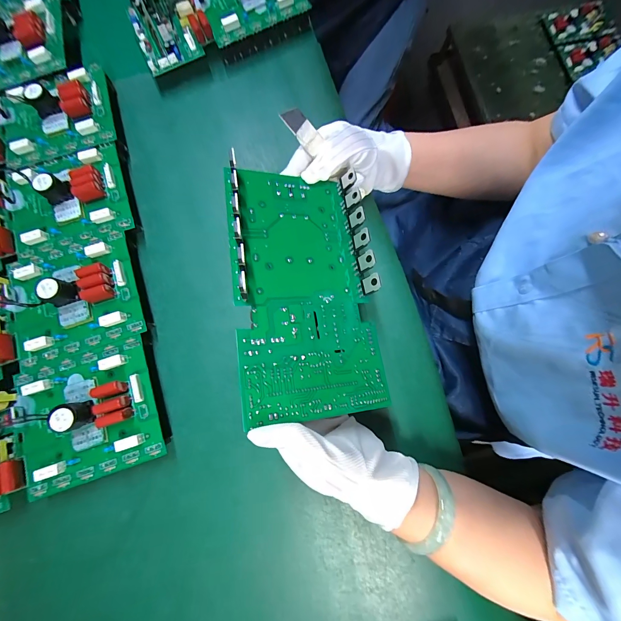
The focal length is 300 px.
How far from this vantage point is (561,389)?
0.791 feet

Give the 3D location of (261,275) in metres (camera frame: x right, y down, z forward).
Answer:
(-0.041, -0.030, 0.256)

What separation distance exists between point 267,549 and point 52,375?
0.932 ft

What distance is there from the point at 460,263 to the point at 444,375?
16.1 centimetres

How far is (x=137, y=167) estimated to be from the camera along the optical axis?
1.269 feet

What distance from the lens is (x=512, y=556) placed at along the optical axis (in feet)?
0.789

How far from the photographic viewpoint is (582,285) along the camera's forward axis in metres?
0.235

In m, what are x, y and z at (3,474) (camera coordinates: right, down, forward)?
(-0.285, 0.152, 0.278)

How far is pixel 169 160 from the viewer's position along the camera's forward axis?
394 millimetres

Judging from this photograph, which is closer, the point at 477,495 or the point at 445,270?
the point at 477,495

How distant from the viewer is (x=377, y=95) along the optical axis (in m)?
0.768

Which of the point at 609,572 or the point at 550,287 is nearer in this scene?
the point at 609,572

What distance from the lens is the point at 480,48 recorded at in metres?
1.034

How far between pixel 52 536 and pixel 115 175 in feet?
1.294

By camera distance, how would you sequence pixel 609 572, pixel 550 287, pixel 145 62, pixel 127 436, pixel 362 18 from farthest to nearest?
pixel 362 18, pixel 145 62, pixel 127 436, pixel 550 287, pixel 609 572

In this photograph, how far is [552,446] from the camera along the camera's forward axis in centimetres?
23.7

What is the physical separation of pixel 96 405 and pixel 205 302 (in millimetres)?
145

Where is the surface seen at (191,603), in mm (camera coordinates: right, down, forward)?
(-116, 285, 292)

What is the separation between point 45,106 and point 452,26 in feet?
4.443

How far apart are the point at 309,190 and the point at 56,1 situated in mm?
442

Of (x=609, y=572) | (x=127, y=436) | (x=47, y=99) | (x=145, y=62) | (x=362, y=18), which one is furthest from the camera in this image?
(x=362, y=18)

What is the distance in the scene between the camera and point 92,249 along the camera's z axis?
1.069 ft

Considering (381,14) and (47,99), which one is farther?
(381,14)
